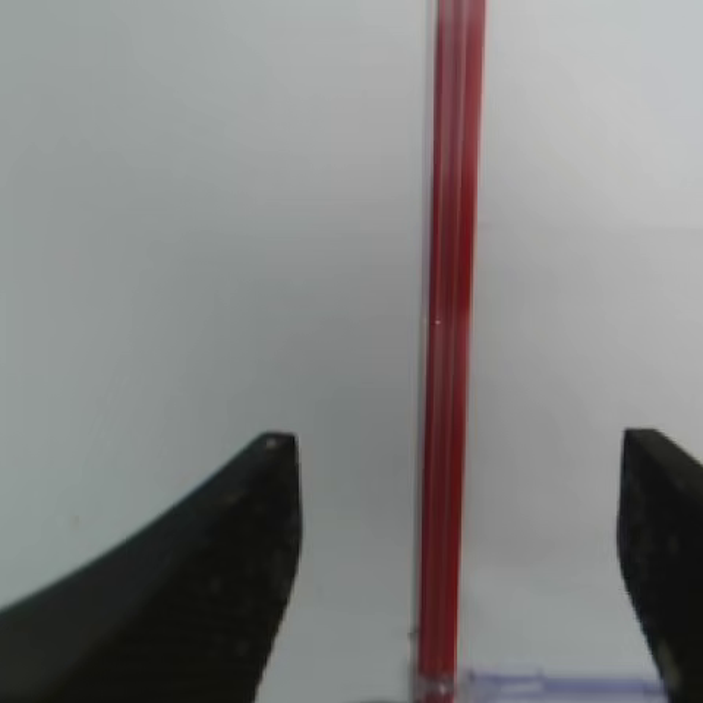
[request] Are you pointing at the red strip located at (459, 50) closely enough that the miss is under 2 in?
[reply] nope
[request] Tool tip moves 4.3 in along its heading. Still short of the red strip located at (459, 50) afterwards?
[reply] nope
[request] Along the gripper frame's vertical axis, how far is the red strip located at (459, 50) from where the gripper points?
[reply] up: 2.6 in
